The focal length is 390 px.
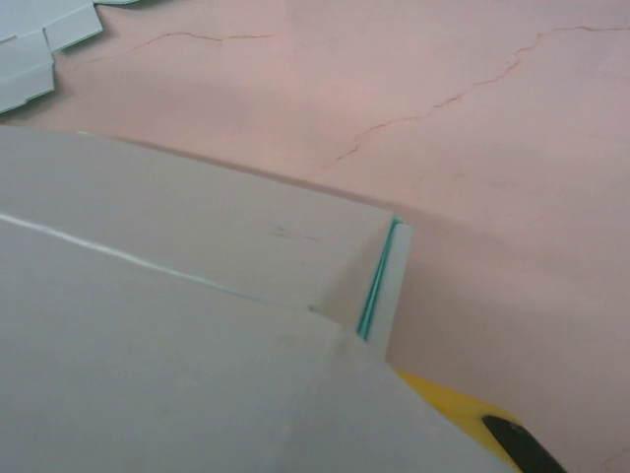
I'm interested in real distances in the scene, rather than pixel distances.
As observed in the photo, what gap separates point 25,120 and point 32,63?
51 millimetres

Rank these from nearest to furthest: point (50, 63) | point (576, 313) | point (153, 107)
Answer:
point (576, 313) < point (153, 107) < point (50, 63)

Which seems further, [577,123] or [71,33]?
[71,33]

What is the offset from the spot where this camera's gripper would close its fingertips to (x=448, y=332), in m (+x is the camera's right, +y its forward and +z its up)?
(0.052, 0.058, -0.004)

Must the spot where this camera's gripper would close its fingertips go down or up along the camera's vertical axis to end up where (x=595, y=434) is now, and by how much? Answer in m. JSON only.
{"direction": "down", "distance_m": 0.035}

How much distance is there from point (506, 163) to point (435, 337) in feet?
0.31

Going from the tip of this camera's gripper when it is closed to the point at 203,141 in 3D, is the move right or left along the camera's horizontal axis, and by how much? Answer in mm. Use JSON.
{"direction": "left", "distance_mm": 61}

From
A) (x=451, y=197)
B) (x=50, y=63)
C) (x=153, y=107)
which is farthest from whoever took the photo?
(x=50, y=63)

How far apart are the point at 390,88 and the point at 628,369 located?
0.17 meters

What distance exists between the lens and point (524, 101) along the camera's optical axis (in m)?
0.20

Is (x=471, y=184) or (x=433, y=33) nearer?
(x=471, y=184)

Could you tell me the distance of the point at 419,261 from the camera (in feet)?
0.55

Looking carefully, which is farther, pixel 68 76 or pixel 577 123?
pixel 68 76

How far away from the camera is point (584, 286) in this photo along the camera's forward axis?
0.16 meters

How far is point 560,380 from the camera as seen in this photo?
14.1 cm

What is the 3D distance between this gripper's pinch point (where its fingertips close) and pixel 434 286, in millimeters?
84

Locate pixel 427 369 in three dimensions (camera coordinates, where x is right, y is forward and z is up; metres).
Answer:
(0.044, 0.147, -0.050)

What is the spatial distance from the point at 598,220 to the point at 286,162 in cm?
14.5

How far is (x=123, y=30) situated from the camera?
260 millimetres

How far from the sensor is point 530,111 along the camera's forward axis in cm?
20.0

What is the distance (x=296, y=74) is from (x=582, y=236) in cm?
16.9

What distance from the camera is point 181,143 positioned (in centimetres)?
20.9

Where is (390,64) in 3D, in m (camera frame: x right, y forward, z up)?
(0.045, 0.224, 0.100)

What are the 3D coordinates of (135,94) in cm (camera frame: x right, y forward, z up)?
(-10.6, 23.0, 8.5)

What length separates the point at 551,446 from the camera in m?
0.13

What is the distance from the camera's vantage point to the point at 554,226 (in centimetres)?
16.9
